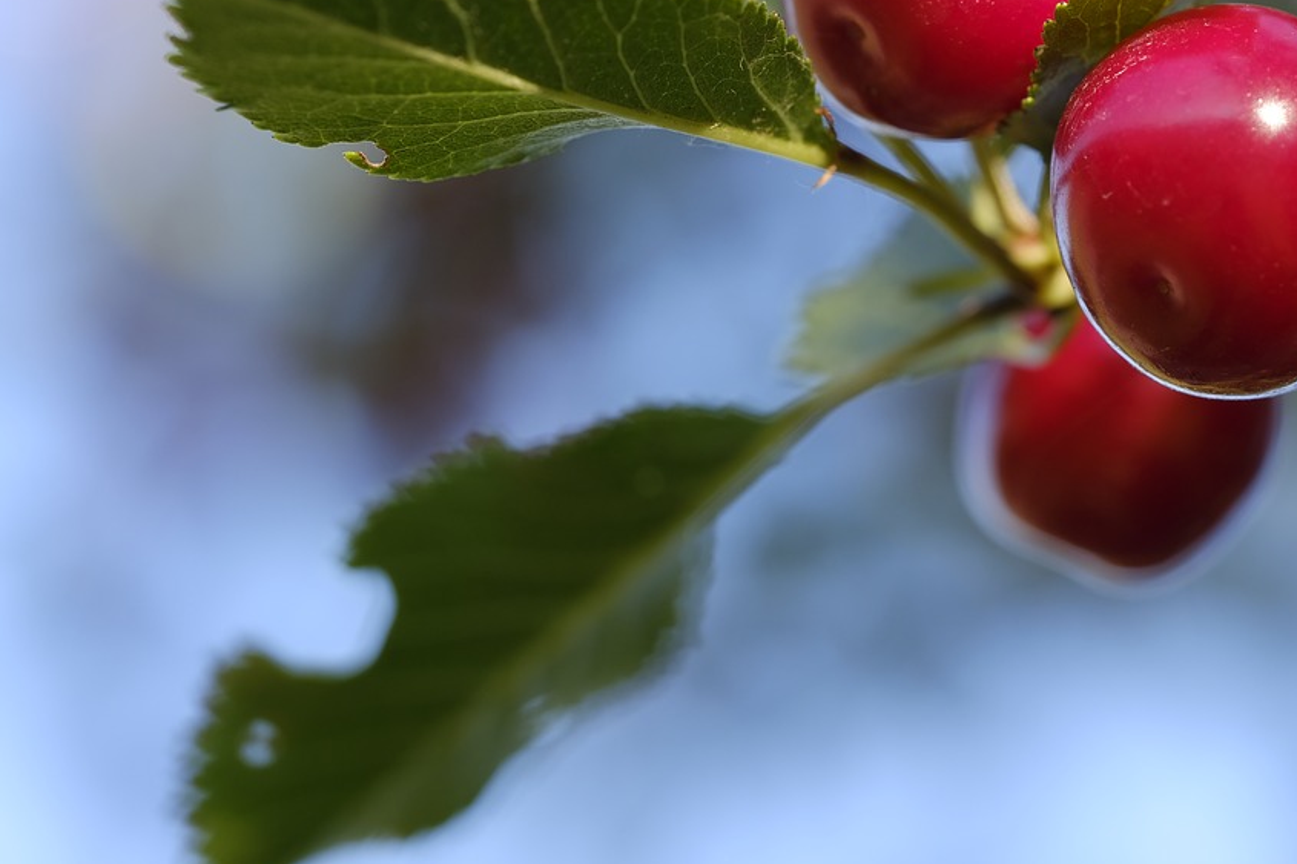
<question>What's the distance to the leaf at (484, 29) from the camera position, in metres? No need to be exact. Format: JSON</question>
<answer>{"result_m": 0.11}</answer>
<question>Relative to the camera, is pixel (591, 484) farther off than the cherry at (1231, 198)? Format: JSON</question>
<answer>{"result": true}</answer>
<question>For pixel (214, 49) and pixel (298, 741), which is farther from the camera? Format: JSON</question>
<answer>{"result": "pixel (298, 741)"}</answer>
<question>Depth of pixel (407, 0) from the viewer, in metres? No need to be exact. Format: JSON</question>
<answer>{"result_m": 0.11}</answer>
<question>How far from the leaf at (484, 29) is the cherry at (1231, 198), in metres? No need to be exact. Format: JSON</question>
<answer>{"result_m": 0.03}</answer>
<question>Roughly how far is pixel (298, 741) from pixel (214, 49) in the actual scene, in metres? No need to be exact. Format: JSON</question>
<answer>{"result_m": 0.05}</answer>
